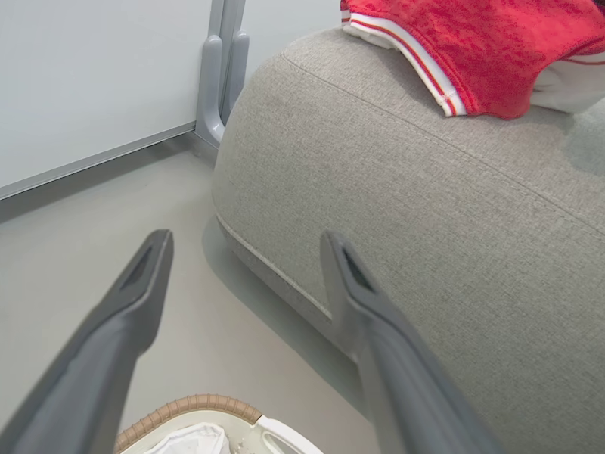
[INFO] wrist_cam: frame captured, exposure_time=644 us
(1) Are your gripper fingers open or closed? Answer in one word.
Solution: Open
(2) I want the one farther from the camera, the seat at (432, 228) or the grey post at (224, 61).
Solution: The grey post
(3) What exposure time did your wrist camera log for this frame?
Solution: 644 us
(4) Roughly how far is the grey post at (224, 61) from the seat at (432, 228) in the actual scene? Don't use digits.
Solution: Five hundred eighteen millimetres
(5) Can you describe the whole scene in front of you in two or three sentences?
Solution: A large grey upholstered seat stands on a plain grey floor, with a red garment with white striped trim lying on top of it. Behind it are white panels with grey posts, and at the bottom is part of a pale container with a brown rim and something white inside. My two grey gripper fingers reach in from the bottom of the view.
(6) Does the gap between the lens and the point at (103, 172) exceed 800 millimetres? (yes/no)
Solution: No
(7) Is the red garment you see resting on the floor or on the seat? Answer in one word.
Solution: Seat
